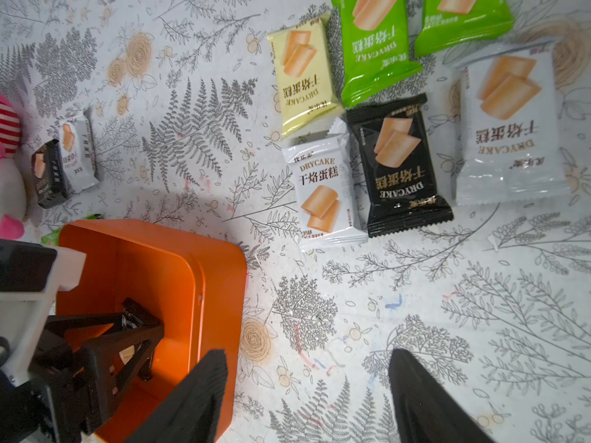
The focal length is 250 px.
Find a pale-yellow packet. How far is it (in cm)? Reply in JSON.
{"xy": [309, 100], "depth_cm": 19.0}
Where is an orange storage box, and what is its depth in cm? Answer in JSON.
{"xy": [179, 271], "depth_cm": 26.4}
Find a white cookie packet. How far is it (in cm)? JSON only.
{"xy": [511, 168], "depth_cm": 14.7}
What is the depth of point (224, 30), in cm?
23.4
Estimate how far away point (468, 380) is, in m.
0.169
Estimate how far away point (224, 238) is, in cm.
24.3
